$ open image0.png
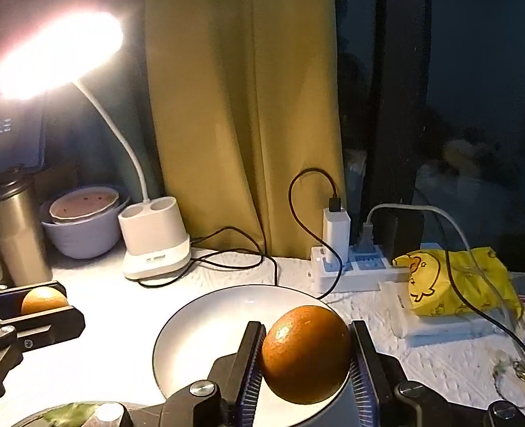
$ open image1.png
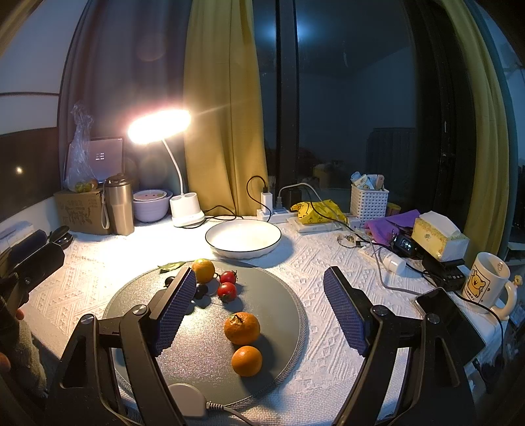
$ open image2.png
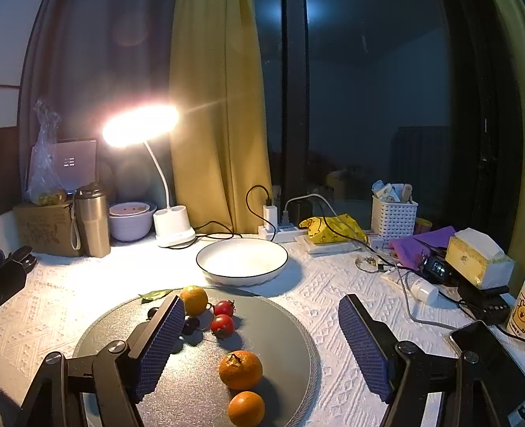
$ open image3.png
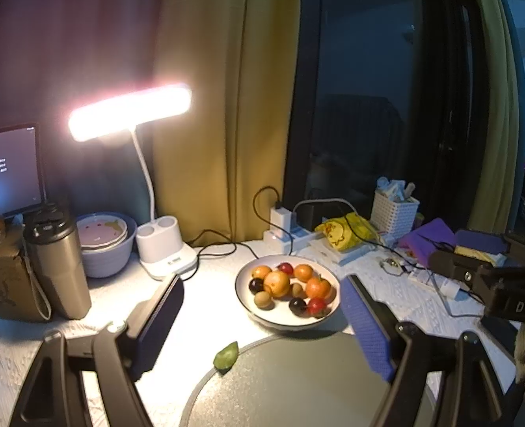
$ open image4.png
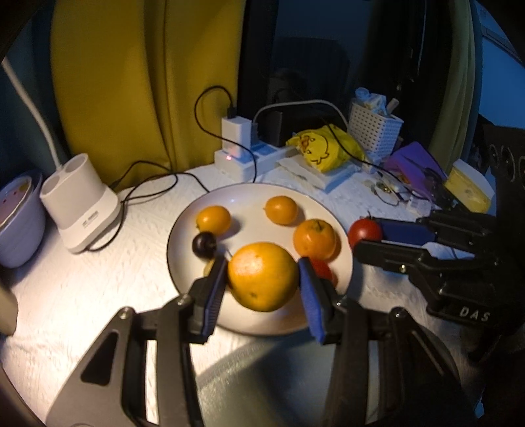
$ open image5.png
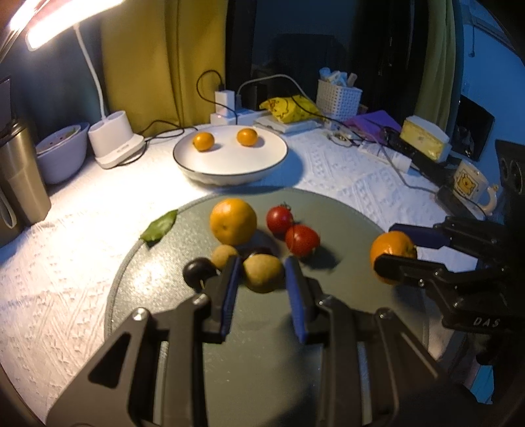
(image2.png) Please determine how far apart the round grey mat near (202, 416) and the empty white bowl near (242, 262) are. 13.3 inches
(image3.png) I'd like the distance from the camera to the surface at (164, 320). 3.4 inches
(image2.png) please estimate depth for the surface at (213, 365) 9.2 inches
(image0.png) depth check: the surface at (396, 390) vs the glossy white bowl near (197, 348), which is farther the glossy white bowl near (197, 348)
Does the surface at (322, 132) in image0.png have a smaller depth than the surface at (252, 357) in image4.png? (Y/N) N
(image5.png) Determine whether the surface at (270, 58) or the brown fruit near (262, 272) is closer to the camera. the brown fruit near (262, 272)
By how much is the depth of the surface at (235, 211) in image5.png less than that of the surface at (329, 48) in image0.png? 4.4 inches
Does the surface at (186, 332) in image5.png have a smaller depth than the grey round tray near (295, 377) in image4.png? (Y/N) Y
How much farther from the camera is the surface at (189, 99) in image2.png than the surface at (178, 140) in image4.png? 10.0 inches
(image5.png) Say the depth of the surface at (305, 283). 3.7 inches
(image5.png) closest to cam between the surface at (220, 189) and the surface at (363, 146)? the surface at (220, 189)
